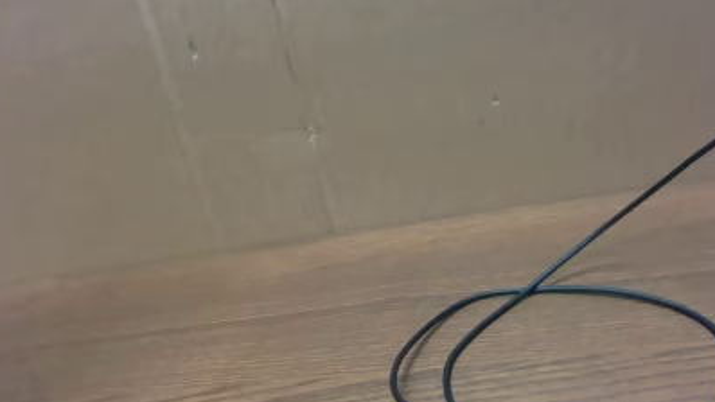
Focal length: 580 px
[request] Is the spot at (52, 205) less than 95 cm from the camera?
[reply] yes
[request] What is the direct line distance between the spot at (52, 205) and the spot at (338, 365) in cm? A rough figure will do. Tell me briefly.
[reply] My estimate is 46 cm.
[request] I'd like the distance from the camera to the spot at (196, 76). [cm] A rough figure will do. Tell me briefly.
[reply] Roughly 62 cm.
[request] Does the camera see the spot at (338, 365) from a shorter distance than the spot at (399, 164)?
[reply] yes
